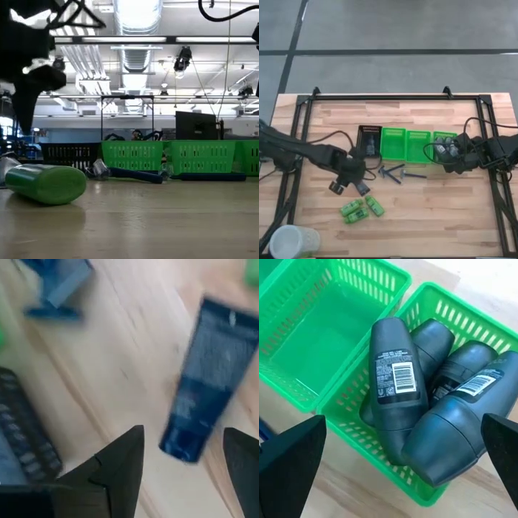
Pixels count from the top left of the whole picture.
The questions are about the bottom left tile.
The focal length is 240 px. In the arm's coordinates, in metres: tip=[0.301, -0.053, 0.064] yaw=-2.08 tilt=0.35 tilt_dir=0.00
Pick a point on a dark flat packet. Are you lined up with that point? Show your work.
Dark flat packet: pixel (211, 380)
Going straight down, the gripper lands at: (189, 424)
Error right in the image ≈ 0.013 m
Error up in the image ≈ 0.027 m
Image right, in the arm's axes = (cos(yaw), sin(yaw)) = (cos(-2.08), sin(-2.08)) = (-0.487, -0.873)
Image up, in the arm's axes = (-sin(yaw), cos(yaw)) = (0.873, -0.487)
Move = error right * image right + error up * image up = 0.013 * (-0.487, -0.873) + 0.027 * (0.873, -0.487) = (0.017, -0.024) m
New position = tip + move = (0.301, -0.053) + (0.017, -0.024) = (0.318, -0.077) m
Length of the move = sqrt(0.017^2 + (-0.024)^2) = 0.029 m
Lined up (within 0.02 m)? 0.029 >= 0.02, so no
